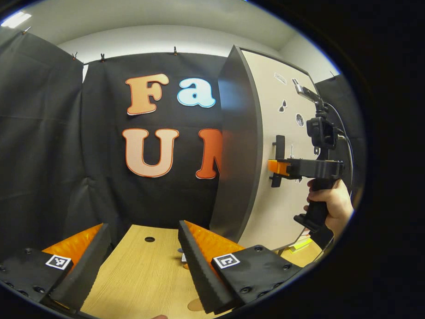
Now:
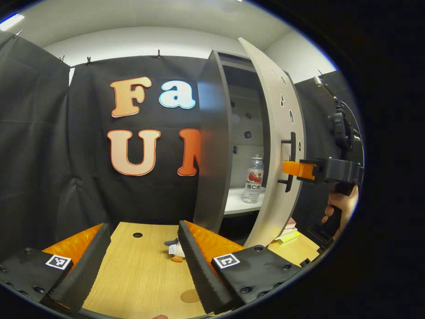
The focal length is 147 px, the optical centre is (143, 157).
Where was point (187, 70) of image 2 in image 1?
[206, 68]
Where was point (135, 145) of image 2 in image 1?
[152, 145]
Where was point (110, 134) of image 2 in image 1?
[125, 133]
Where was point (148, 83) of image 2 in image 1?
[166, 80]
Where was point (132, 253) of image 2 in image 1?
[143, 258]
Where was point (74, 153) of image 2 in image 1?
[88, 152]
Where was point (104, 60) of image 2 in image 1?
[118, 56]
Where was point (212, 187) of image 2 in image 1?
[234, 191]
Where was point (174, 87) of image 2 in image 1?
[193, 85]
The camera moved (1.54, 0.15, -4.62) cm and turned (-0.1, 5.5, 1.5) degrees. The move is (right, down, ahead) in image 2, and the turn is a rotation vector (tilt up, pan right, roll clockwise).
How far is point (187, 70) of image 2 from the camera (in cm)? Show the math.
Same point in image 1: (206, 68)
Lens distortion: too large to triangulate
Depth ≈ 82.9 cm
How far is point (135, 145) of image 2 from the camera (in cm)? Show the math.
Same point in image 1: (152, 145)
Lens distortion: small
Corrected for the turn = (152, 145) rotated by (0.1, -5.5, -1.5) degrees = (138, 145)
Parallax in x = 138 − 135 = 3 px, too small to triangulate
Depth ≈ 87.9 cm
